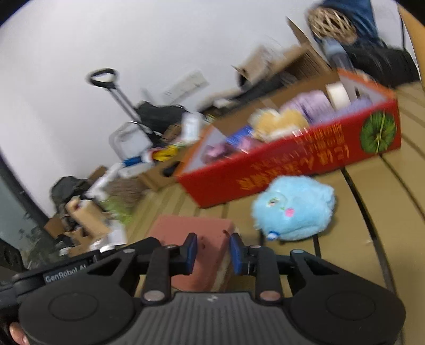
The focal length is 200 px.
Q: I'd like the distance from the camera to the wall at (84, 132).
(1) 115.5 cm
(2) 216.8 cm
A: 1
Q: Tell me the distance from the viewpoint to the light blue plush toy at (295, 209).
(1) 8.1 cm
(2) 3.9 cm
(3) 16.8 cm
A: 3
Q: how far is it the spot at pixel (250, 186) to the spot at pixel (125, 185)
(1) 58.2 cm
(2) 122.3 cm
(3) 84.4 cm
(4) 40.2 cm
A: 4
